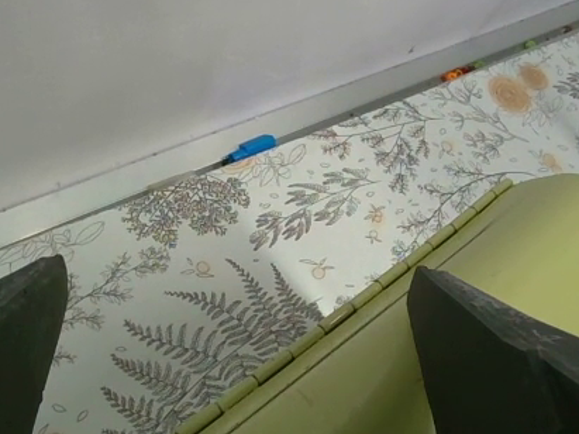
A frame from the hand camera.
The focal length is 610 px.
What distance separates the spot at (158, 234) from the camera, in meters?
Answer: ~0.36 m
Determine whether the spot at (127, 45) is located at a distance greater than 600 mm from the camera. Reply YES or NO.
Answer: NO
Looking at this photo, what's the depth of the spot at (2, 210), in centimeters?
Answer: ~34 cm
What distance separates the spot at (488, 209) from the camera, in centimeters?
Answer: ~20 cm
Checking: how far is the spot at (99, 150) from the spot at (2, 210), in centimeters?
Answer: ~7 cm
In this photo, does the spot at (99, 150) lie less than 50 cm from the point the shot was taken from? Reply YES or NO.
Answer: YES
